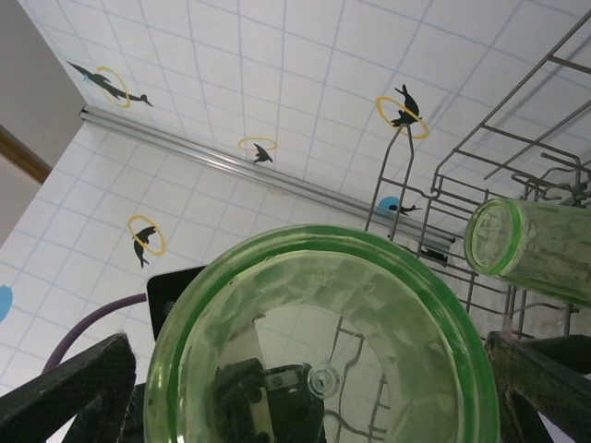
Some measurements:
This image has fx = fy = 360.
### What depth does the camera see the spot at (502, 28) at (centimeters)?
39.5

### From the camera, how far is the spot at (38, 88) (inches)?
63.7

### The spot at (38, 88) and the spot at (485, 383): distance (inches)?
81.4

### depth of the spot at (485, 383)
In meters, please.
0.082

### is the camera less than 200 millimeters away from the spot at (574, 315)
nope

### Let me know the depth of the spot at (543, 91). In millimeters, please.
446

